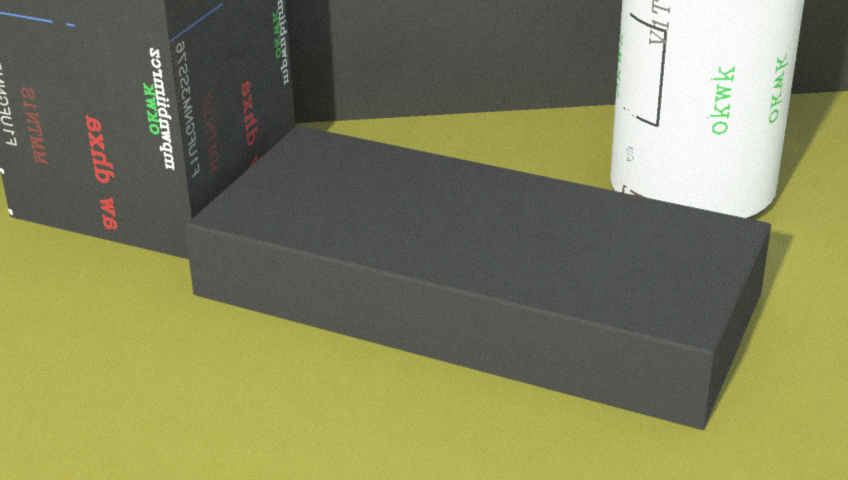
the surface at (651, 49) ↔ the box located at (488, 269) distance:
0.087m
viewer distance to the surface at (585, 334):
0.343m
measured depth of the box located at (488, 269):
0.361m
